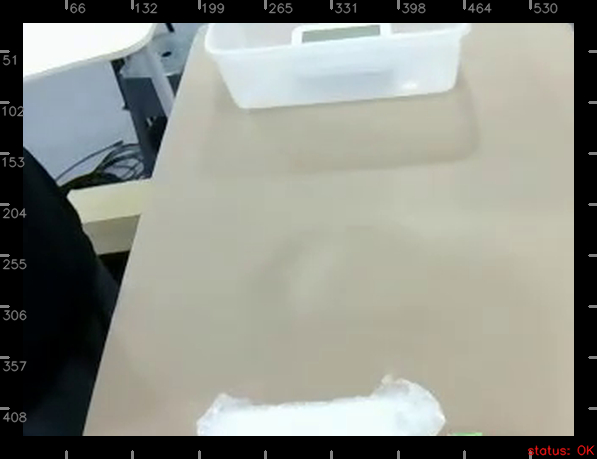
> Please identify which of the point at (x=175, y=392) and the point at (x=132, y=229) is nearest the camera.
point at (x=175, y=392)
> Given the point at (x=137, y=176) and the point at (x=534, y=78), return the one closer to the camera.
point at (x=534, y=78)
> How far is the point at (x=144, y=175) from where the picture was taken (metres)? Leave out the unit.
2.25
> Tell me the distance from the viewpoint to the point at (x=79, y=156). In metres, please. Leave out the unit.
2.37
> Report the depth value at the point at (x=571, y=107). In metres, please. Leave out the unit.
0.73
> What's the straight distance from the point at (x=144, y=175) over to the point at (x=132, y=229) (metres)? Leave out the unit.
0.52
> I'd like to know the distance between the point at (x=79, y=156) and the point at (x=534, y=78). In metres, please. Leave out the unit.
1.99
